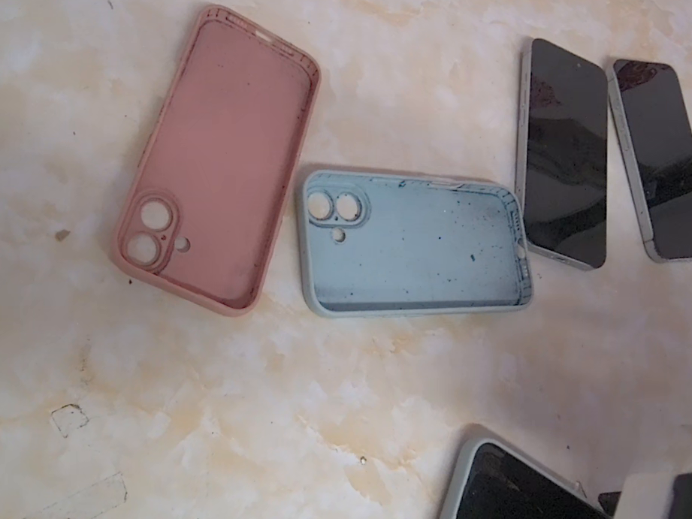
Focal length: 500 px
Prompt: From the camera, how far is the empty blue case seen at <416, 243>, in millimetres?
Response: Approx. 304 mm.

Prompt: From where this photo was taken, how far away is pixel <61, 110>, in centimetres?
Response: Approx. 22.9 cm.

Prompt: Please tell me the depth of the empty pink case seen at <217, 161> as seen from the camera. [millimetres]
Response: Approx. 258 mm.

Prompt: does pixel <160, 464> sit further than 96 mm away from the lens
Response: Yes.

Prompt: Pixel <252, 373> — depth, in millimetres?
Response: Approx. 240 mm.

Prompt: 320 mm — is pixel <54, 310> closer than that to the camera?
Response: Yes.

